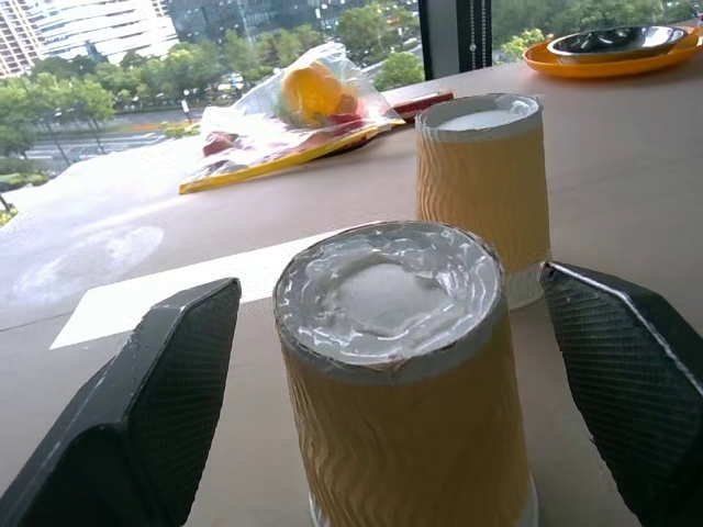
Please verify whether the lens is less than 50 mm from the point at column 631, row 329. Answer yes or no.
No
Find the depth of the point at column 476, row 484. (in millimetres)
99 mm
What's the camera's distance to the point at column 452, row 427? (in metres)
0.090 m
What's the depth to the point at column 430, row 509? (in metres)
0.097 m
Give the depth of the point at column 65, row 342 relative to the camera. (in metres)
0.263 m
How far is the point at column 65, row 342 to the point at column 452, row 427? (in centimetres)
26.2 cm
